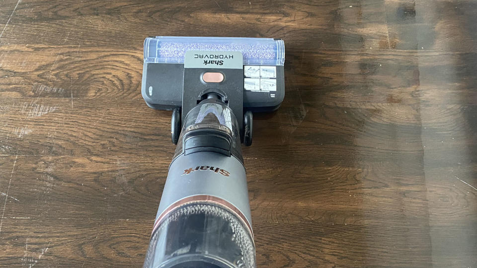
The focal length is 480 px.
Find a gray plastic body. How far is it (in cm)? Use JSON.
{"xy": [173, 84], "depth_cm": 88.7}
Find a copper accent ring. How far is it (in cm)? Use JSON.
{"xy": [207, 200], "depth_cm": 59.5}
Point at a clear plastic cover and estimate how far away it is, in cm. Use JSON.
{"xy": [214, 44], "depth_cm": 92.2}
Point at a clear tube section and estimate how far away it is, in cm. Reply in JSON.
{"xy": [213, 121], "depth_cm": 74.7}
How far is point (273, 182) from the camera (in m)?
0.89
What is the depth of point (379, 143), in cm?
92.2
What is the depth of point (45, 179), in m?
0.88
